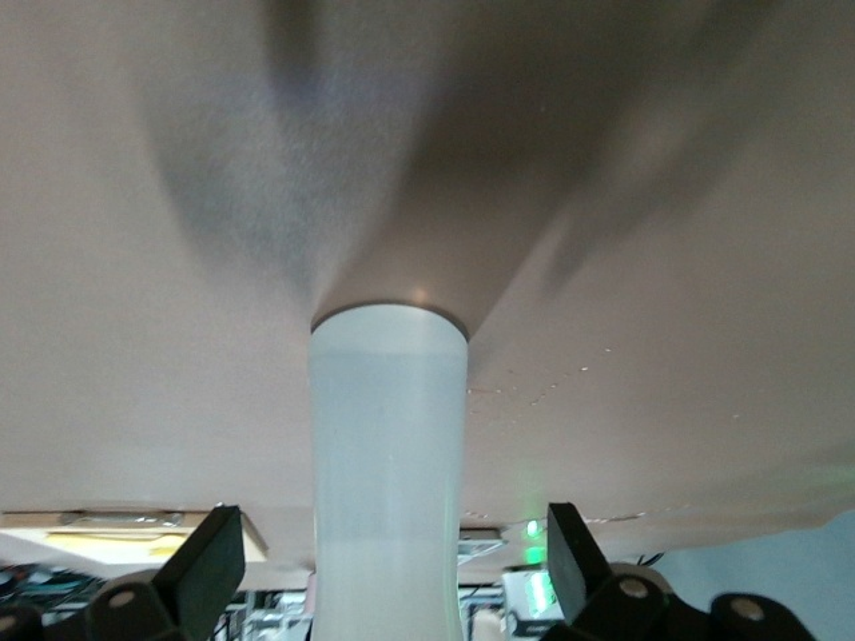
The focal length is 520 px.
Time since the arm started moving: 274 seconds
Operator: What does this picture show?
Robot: A pale, cloudy cylindrical object stands out against a beige surface between two black gripper fingers, with a cluttered background and a green light along the bottom.
Operator: Going 0.05 metres along the direction the fingers point: short of the bottle at pixel <388, 454> still?
Robot: Nope.
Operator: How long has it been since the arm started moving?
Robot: 274 seconds
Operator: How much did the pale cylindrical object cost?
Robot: Can't tell from the photo.
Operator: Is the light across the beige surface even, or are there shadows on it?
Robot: Uneven, with dark shadows.
Operator: how to center the jaws on the bottle at pixel <388, 454>? left or right, up or down, how much
Robot: Left 0.005 metres, then up 0.008 metres.
